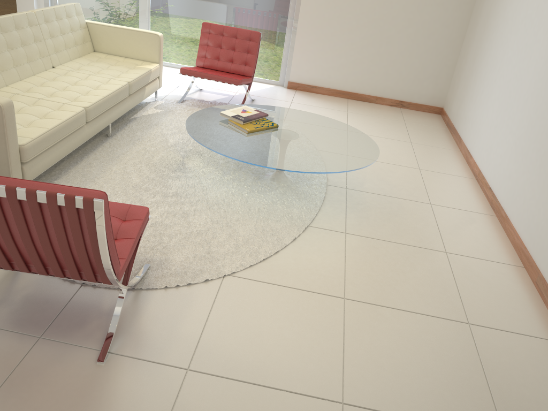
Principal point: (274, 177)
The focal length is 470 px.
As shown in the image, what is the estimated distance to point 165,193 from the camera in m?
3.44

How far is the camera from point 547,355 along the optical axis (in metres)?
2.50

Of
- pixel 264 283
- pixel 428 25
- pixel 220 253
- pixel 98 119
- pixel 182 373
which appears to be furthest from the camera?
pixel 428 25

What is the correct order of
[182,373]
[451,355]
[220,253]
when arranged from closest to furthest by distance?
[182,373]
[451,355]
[220,253]

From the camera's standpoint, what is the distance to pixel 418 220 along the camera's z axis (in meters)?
3.61

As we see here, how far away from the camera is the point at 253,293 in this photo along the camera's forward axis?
2.63 m

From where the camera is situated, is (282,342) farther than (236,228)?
No

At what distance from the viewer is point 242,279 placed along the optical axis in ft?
8.93

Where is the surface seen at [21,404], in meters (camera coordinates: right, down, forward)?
(-0.99, 0.89, 1.87)

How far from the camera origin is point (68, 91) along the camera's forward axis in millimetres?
3842

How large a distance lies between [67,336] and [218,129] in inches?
74.6

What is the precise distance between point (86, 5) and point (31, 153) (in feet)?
13.6

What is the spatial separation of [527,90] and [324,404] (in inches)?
116

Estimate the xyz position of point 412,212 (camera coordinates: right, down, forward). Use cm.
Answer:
(109, 27, 372)

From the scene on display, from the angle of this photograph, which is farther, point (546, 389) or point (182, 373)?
point (546, 389)

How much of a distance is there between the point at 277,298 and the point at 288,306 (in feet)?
0.27

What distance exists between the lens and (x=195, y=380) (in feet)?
6.80

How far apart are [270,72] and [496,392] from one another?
195 inches

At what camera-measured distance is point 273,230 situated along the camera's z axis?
10.5 feet

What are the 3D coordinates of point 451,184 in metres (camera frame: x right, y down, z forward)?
(1.61, 0.06, 4.30)

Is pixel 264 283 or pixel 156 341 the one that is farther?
pixel 264 283

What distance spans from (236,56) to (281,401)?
4123 millimetres

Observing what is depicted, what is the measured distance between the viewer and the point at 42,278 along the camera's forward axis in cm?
251
